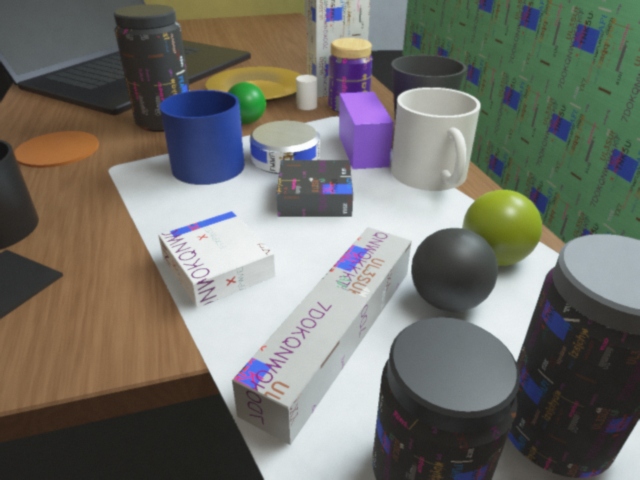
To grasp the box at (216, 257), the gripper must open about 7.7cm.
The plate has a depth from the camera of 86.5cm.
